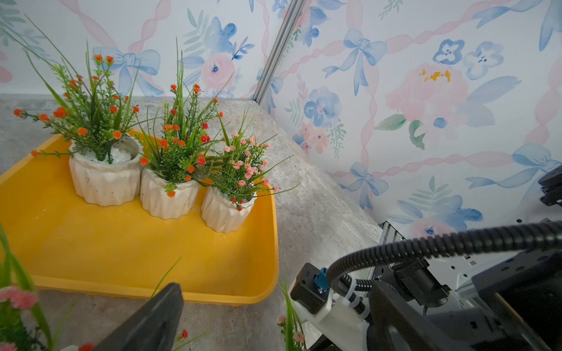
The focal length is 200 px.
Input: In the camera's view, which way, right or left, should the potted gypsophila at (105, 182) be pushed to move it away from the gripper?
Output: left
Input: Which edge of the photo, left or right, is the potted gypsophila at (105, 182) farther from?
Output: right
